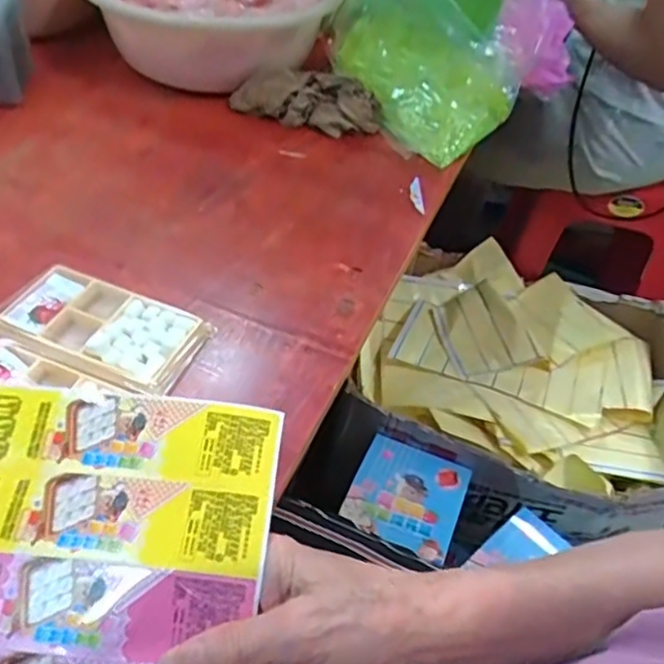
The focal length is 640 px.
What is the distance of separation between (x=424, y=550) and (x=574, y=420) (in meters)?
0.34

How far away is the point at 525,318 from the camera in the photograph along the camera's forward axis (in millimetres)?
1165

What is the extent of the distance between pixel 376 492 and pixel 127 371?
517mm

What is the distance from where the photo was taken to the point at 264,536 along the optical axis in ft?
0.96

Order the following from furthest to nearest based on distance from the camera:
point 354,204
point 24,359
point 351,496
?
1. point 351,496
2. point 354,204
3. point 24,359

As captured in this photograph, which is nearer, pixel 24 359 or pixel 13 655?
pixel 13 655

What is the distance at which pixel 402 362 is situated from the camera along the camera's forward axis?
104.4cm

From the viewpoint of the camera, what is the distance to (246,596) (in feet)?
0.94

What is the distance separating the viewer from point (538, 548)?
890 mm

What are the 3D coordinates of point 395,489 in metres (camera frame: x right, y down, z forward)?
(0.085, 0.212, 0.862)

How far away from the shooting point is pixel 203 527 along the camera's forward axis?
295mm

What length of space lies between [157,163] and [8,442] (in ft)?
1.18

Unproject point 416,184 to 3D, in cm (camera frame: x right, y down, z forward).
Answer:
(8.0, -14.0, 61.6)

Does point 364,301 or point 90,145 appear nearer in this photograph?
point 364,301

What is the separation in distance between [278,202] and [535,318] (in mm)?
715

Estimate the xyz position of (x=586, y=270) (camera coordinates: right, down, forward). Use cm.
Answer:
(61.8, -14.9, 159.3)

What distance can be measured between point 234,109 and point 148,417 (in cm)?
45.2

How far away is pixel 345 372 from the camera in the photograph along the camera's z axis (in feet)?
1.47

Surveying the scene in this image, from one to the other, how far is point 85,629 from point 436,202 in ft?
1.52

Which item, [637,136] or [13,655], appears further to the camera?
[637,136]

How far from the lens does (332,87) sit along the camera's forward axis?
0.66 meters

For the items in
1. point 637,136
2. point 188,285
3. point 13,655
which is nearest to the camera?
point 13,655

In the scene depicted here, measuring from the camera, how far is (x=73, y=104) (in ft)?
2.14
